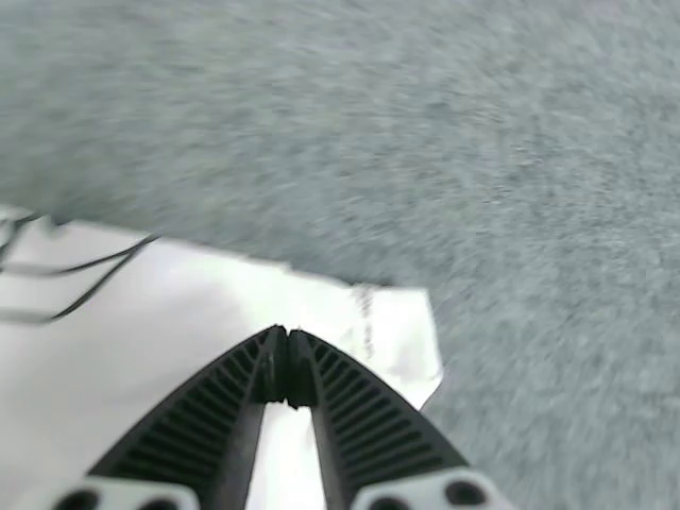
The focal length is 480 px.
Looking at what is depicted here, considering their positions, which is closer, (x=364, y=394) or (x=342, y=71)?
(x=364, y=394)

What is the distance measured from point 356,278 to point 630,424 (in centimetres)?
11.8

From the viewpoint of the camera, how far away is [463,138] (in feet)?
0.723

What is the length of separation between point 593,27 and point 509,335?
0.165m

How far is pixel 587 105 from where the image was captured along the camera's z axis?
0.226 m

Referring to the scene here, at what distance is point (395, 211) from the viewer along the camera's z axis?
209 millimetres

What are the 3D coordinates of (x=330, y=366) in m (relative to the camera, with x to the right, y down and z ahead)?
(-0.004, 0.027, 0.116)

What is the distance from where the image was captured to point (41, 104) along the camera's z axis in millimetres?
228

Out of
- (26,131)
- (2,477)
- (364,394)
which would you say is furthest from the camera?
(26,131)

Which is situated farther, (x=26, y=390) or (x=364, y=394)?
(x=26, y=390)

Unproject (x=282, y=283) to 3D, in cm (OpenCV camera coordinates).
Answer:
(-2.7, 1.1, 19.9)

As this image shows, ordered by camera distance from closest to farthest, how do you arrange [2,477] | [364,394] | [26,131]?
[364,394], [2,477], [26,131]

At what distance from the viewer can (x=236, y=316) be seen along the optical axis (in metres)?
0.195

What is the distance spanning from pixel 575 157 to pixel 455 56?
2.96 inches

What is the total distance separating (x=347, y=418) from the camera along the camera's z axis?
0.096 meters

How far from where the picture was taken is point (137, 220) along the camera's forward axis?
209 millimetres

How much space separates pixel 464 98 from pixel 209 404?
0.186 metres

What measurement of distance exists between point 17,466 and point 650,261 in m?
0.261

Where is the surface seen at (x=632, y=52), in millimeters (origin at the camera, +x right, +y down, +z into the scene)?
(140, -100, 236)

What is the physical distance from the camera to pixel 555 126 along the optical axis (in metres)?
0.222

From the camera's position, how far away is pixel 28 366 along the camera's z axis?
18.9cm

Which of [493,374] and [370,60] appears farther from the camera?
[370,60]

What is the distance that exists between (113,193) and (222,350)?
8.7cm
